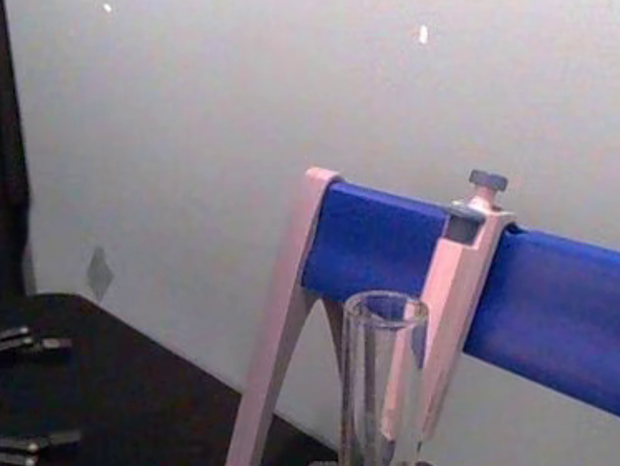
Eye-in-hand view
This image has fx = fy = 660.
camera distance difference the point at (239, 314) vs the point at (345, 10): 15.7 cm
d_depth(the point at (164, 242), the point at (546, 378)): 45.4 cm
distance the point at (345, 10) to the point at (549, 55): 17.4 cm
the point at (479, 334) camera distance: 31.7 cm
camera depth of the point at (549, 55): 39.9 cm
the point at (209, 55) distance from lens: 63.8 cm
